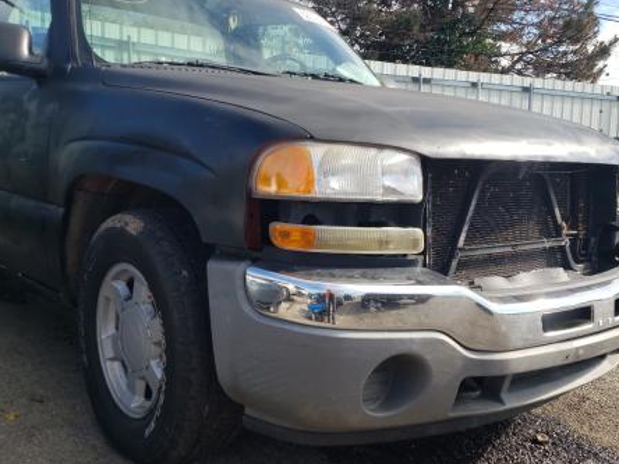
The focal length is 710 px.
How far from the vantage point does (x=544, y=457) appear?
2.83 meters

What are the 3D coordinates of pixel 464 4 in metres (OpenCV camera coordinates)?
(6.40, -9.37, 29.27)

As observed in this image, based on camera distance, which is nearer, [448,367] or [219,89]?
[448,367]

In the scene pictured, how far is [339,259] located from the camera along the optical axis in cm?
203

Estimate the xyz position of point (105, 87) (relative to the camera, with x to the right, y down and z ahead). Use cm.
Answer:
(-80, -56, 272)

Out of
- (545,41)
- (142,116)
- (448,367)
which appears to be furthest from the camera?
(545,41)

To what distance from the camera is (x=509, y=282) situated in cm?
240

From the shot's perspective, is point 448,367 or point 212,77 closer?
point 448,367

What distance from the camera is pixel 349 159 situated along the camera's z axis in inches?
80.4

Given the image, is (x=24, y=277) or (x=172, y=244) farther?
(x=24, y=277)

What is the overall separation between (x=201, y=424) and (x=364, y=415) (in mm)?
561

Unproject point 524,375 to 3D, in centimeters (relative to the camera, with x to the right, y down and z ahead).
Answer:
(71, 47, 236)

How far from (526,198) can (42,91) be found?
2065 mm

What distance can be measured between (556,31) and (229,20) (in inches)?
1178

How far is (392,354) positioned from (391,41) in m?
28.2

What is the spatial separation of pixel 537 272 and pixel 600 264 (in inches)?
17.3

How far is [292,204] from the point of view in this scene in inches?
80.1

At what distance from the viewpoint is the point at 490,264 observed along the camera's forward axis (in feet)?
7.96

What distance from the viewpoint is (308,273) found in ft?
6.44

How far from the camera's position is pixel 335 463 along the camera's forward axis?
8.86ft

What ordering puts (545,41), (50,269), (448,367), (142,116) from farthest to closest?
(545,41)
(50,269)
(142,116)
(448,367)

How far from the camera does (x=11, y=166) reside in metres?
3.25

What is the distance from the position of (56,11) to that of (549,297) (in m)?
2.41
